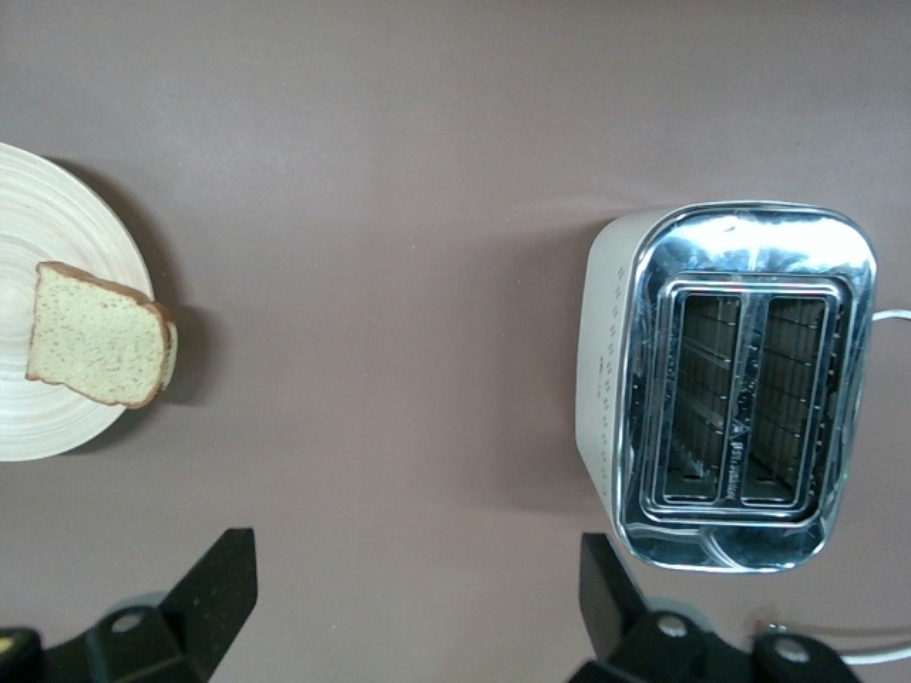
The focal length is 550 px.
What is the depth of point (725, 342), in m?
0.367
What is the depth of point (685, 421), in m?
0.425
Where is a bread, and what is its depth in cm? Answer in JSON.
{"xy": [93, 349], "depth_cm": 51.4}
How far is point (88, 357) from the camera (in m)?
0.514
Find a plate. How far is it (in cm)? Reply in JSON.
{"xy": [57, 252], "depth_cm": 51.5}
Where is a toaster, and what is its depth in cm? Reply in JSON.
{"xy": [740, 384], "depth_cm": 35.5}
